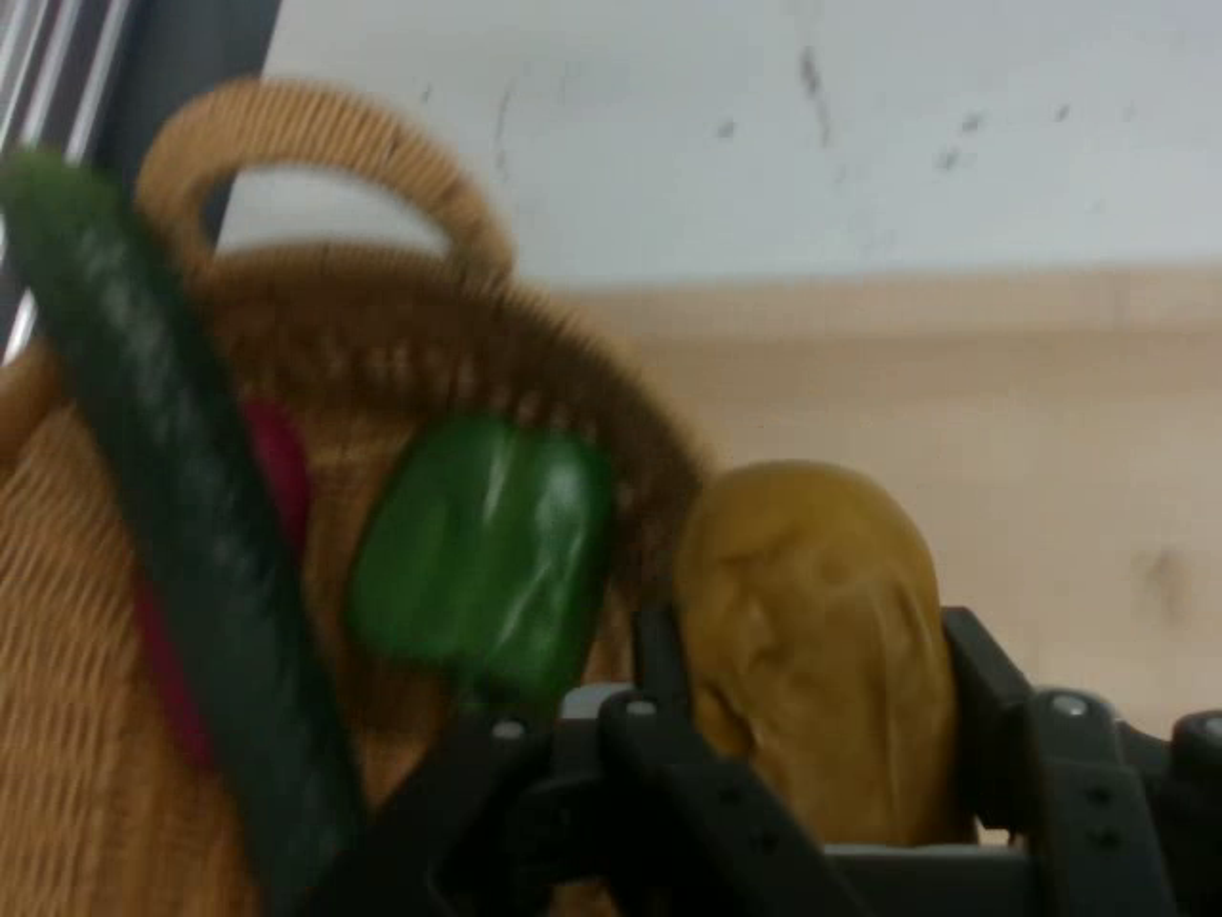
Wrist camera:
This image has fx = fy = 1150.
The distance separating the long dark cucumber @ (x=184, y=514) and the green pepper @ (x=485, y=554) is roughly 7.6 centimetres.
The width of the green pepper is 6.7 centimetres.
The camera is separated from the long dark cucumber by 29.3 centimetres.
